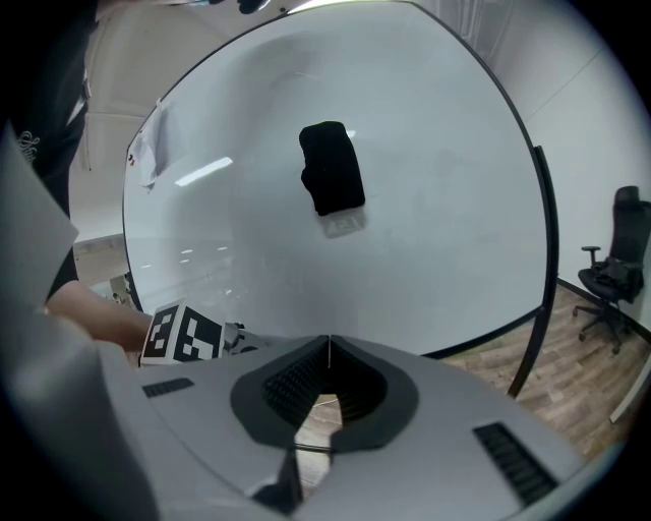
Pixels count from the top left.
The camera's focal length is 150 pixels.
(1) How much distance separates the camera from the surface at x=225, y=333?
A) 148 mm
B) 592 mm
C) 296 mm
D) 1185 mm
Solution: A
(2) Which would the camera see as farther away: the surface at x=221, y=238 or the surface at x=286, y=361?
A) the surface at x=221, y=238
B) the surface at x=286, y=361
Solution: A
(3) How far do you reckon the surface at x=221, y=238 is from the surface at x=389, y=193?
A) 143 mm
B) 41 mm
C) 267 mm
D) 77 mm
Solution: C
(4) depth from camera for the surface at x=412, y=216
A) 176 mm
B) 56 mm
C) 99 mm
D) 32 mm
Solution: A
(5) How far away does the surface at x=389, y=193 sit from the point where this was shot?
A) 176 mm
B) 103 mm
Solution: A
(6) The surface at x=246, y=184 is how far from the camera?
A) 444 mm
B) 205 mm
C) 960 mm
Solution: B
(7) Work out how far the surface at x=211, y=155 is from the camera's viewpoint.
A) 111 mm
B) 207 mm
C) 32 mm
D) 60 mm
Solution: B
